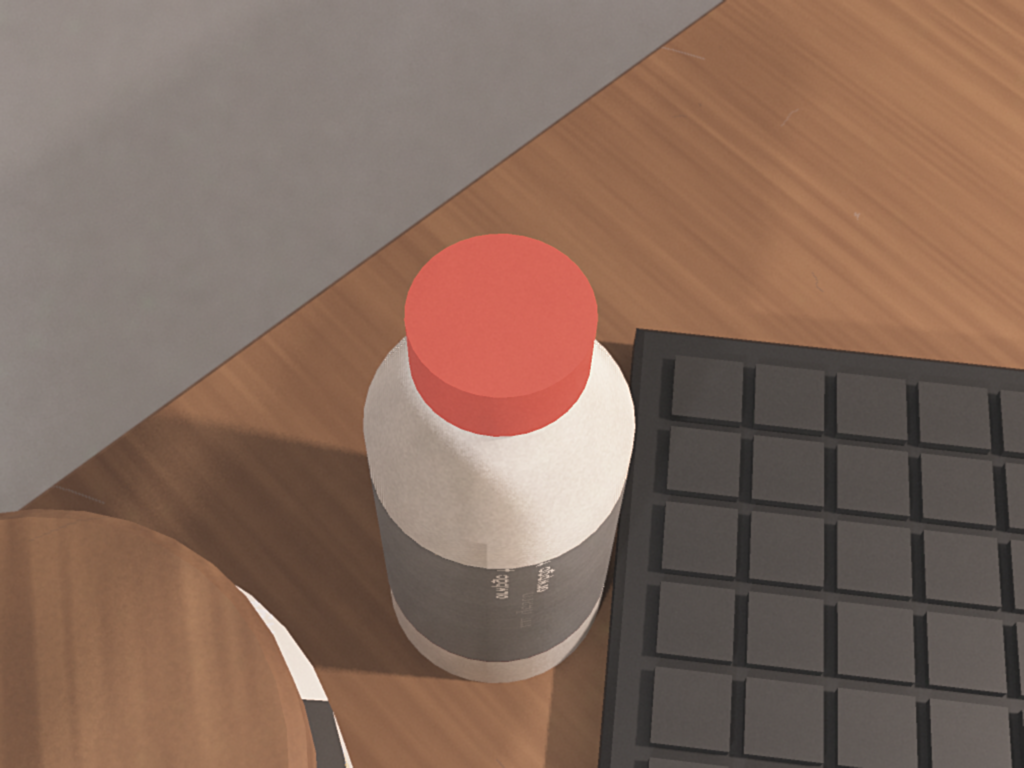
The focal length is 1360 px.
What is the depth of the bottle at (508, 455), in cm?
23.5
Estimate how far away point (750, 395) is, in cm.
31.9
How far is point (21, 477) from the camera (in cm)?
108.6
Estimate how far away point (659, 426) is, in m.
0.32
